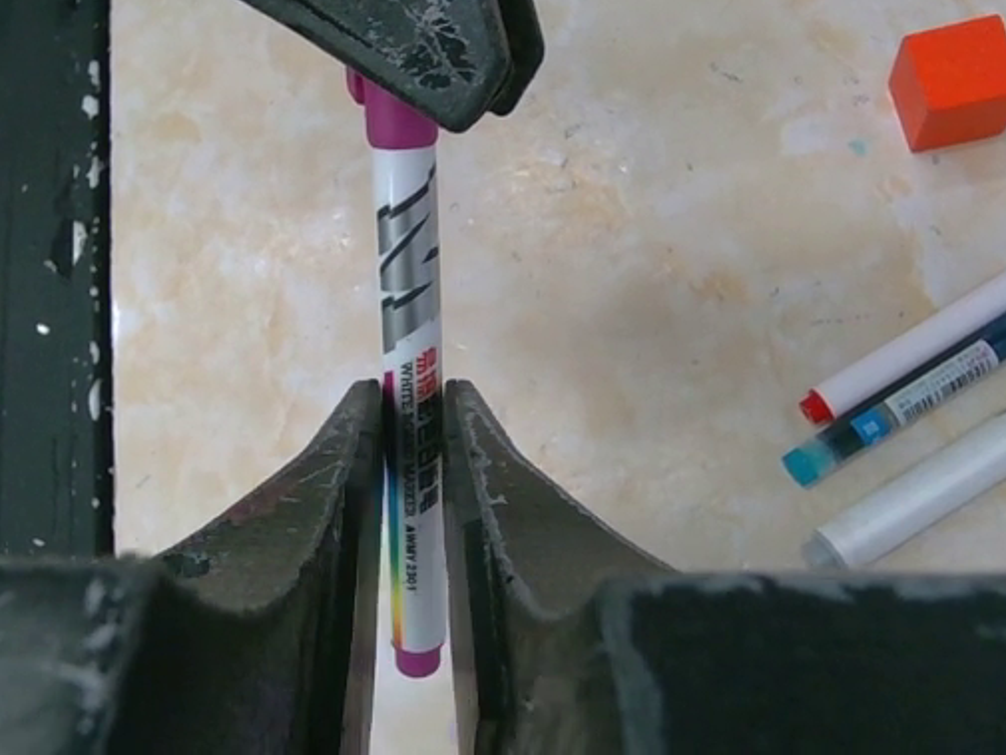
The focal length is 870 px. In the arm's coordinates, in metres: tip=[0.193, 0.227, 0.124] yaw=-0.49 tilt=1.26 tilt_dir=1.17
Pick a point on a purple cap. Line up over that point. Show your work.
Purple cap: at (399, 128)
Where the gripper would land: (415, 401)
Offset right in the image ~ 0.010 m
Offset up in the image ~ 0.029 m
Image right, in the arm's axes = (cos(yaw), sin(yaw)) = (cos(-0.49), sin(-0.49)) = (0.882, -0.471)
Image up, in the arm's axes = (-sin(yaw), cos(yaw)) = (0.471, 0.882)
Move = offset right * image right + offset up * image up = 0.010 * (0.882, -0.471) + 0.029 * (0.471, 0.882) = (0.022, 0.021) m
New position = tip + move = (0.193, 0.227) + (0.022, 0.021) = (0.215, 0.248) m
Length of the move = sqrt(0.022**2 + 0.021**2) = 0.030 m
Already lined up (within 0.02 m)? 0.030 >= 0.02, so no
